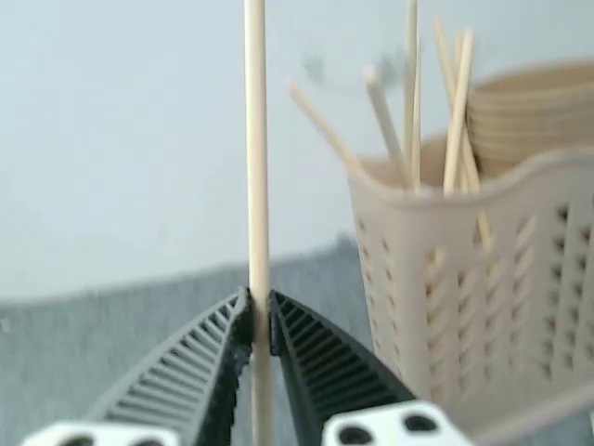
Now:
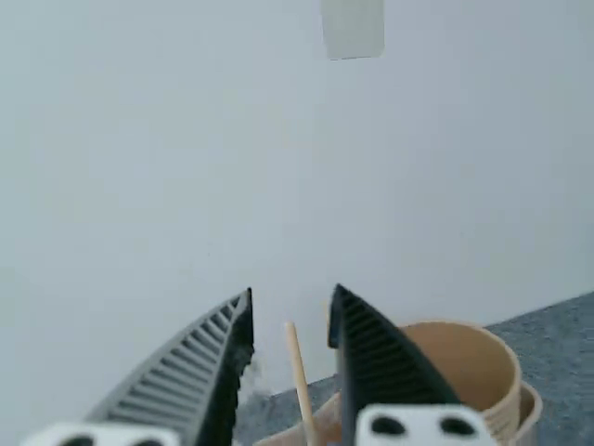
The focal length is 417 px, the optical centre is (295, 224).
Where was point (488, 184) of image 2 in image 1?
out of view
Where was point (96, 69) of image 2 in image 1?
out of view
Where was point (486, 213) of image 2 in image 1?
out of view
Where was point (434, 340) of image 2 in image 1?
[550, 84]
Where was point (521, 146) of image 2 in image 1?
out of view
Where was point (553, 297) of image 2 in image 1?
out of view
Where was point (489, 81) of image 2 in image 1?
out of view
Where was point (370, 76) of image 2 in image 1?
out of view
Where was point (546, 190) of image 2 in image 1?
out of view
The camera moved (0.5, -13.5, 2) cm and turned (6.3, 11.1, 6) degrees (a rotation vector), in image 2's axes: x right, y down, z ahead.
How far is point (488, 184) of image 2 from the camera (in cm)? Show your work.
Match in image 1: out of view, so can't triangulate
Depth ≈ 44.5 cm
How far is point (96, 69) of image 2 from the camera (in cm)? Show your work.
Match in image 1: out of view, so can't triangulate
Depth ≈ 32.9 cm
